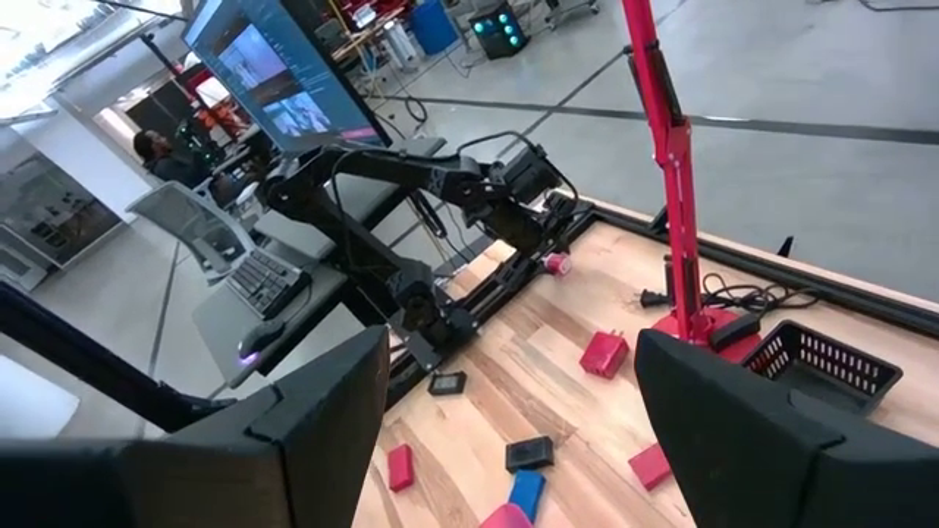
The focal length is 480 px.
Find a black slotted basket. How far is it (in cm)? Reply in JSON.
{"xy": [800, 358], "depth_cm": 53.2}
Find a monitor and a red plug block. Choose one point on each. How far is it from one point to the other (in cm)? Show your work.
Monitor: at (253, 38), depth ≈ 101.6 cm
Red plug block: at (608, 349), depth ≈ 65.5 cm
Difference across the image ≈ 89.5 cm
Depth difference = 101.6 - 65.5 = 36.1 cm
Distance = √(difference across the image² + depth difference²) = √(89.5² + 36.1²) = 96.5 cm
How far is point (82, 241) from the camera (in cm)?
530.4
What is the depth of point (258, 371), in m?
1.070
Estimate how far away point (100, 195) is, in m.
5.124
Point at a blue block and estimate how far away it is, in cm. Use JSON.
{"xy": [530, 481], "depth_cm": 58.6}
